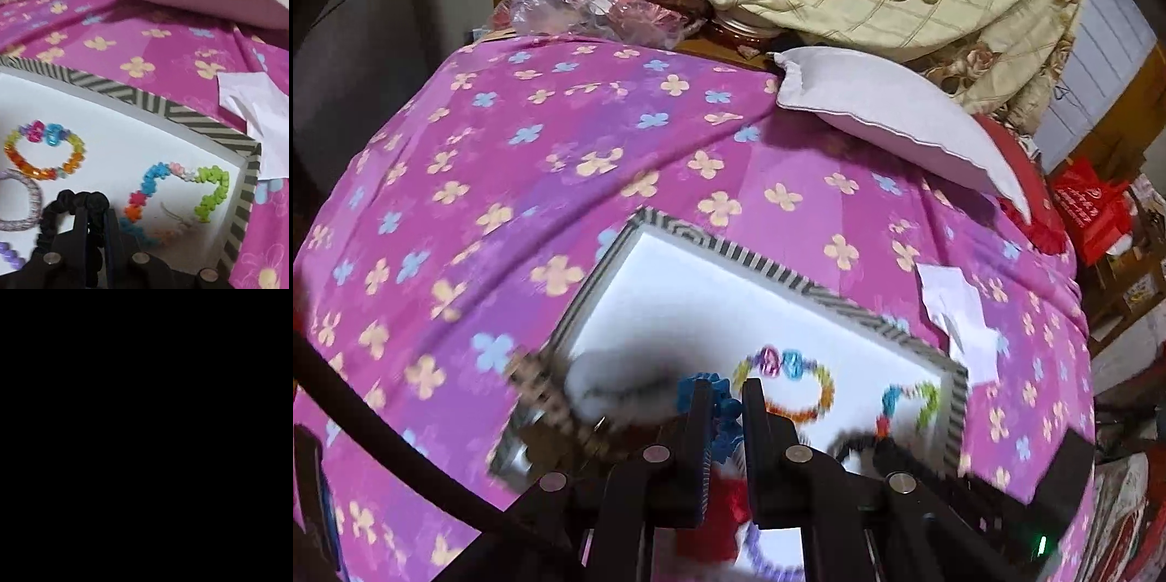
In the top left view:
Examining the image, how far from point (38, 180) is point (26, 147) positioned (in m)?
0.040

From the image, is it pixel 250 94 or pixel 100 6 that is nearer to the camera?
pixel 250 94

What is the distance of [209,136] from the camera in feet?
0.564

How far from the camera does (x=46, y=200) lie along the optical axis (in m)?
0.152

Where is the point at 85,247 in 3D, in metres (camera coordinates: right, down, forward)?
(-0.023, 0.043, 0.083)

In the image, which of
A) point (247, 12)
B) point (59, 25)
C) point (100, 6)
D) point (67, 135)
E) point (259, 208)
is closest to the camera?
point (259, 208)

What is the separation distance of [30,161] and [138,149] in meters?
0.095

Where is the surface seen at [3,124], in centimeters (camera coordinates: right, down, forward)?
(-14.6, -2.4, 19.7)

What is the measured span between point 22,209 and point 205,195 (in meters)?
0.140

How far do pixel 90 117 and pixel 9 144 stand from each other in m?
0.083

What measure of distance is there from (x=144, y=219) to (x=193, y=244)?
4.0 centimetres

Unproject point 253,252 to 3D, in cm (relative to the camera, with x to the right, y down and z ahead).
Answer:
(8.7, 7.7, 13.7)

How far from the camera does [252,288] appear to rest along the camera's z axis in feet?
0.388

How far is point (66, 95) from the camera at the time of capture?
0.722 feet

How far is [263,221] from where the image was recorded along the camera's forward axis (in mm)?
152

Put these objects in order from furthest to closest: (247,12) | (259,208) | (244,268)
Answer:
(247,12) → (259,208) → (244,268)

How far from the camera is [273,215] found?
149 millimetres

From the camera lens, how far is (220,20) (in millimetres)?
362

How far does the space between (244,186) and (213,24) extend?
0.325 meters

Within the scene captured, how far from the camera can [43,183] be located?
0.529 feet

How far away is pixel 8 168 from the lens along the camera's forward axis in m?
0.167

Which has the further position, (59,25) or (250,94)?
(59,25)

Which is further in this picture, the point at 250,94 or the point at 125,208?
the point at 250,94
